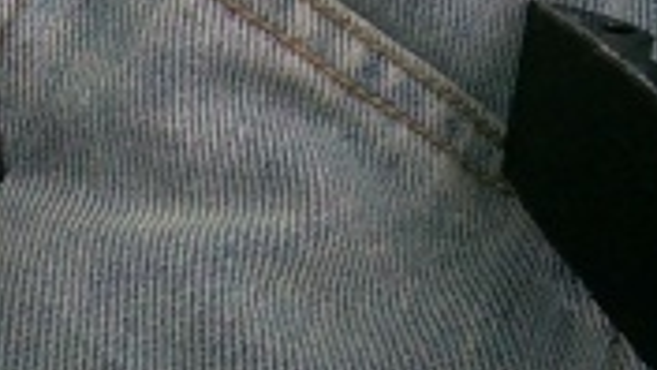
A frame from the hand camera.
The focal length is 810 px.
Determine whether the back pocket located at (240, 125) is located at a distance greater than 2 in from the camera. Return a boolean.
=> true
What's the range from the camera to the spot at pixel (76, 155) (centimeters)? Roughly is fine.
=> 9 cm
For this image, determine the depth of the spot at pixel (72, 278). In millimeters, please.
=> 87 mm
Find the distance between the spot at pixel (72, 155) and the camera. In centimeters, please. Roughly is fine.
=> 9 cm
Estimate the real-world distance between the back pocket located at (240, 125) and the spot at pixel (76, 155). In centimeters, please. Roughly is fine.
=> 2 cm
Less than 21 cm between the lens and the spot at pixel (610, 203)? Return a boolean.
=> true
